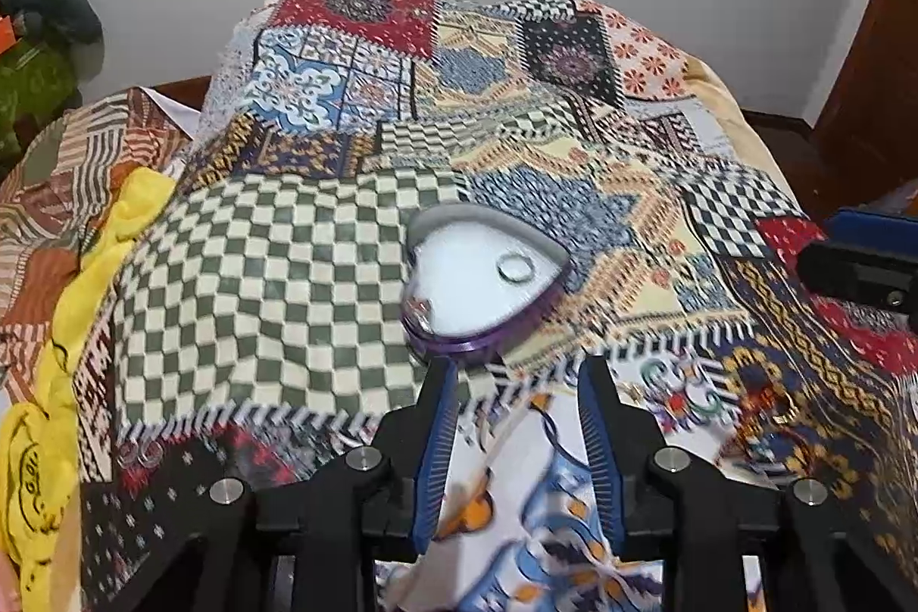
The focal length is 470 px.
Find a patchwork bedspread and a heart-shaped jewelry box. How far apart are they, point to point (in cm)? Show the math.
Patchwork bedspread: pixel (338, 265), depth ≈ 28.1 cm
Heart-shaped jewelry box: pixel (477, 288), depth ≈ 26.2 cm
Difference across the image ≈ 9.2 cm
Depth difference = 28.1 - 26.2 = 1.9 cm
Straight-line distance = √(difference across the image² + depth difference²) = √(9.2² + 1.9²) = 9.4 cm
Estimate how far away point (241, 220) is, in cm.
27.1
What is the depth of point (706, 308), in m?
0.28
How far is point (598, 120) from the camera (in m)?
0.51
